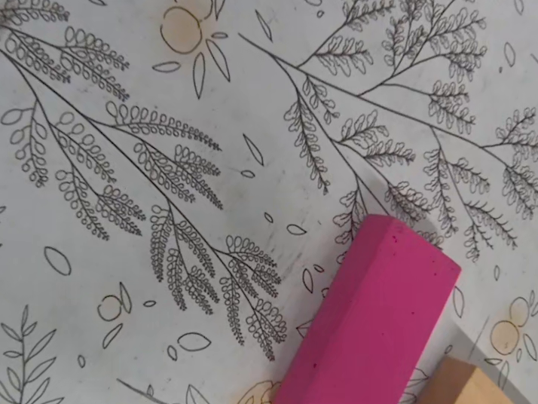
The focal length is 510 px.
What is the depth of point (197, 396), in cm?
13.8
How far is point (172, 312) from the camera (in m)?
0.134
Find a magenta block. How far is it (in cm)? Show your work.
Location: (368, 341)
Opposite edges: (317, 311), (418, 361)
Apparent size = sqrt((418 - 317)**2 + (361 - 311)**2) = 113 px
Actual size ~ 3.2 cm
Distance = focal length * actual size / apparent size = 510 * 3.2 / 113 = 14.4 cm
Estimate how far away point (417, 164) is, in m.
0.156
